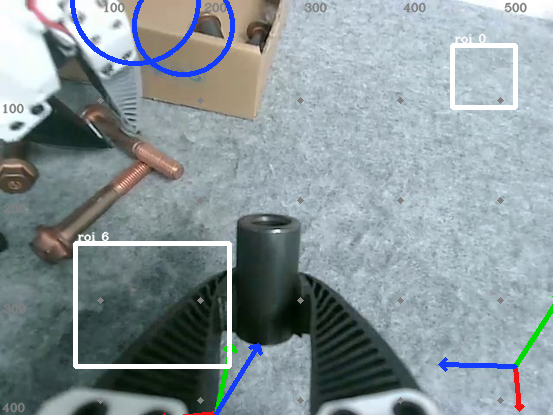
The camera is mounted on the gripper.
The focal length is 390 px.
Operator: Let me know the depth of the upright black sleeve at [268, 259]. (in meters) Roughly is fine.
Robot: 0.11
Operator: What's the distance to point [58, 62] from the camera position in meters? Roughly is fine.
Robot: 0.16
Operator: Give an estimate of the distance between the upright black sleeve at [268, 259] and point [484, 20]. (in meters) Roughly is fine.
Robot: 0.37
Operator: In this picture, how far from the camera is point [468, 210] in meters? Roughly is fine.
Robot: 0.23
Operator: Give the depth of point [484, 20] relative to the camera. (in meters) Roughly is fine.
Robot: 0.37
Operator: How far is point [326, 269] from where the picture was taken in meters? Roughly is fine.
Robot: 0.20
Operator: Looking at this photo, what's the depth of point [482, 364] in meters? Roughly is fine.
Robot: 0.18
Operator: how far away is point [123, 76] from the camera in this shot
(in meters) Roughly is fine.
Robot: 0.18
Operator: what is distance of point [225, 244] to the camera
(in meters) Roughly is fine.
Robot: 0.20
